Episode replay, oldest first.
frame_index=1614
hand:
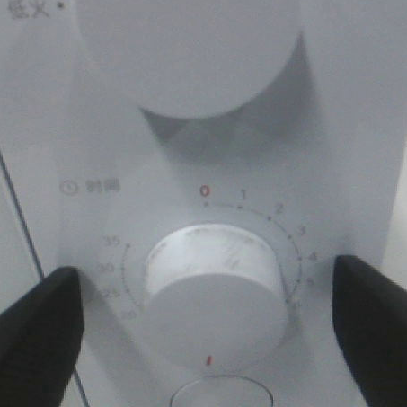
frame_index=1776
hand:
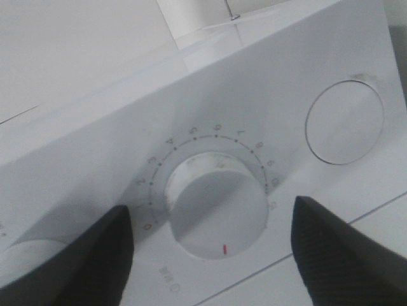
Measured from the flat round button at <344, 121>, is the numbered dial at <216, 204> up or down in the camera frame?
down
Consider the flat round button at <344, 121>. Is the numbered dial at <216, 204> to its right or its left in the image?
left
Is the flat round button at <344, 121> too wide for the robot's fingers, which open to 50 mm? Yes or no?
no
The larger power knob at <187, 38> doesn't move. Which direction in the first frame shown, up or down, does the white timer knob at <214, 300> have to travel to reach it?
up
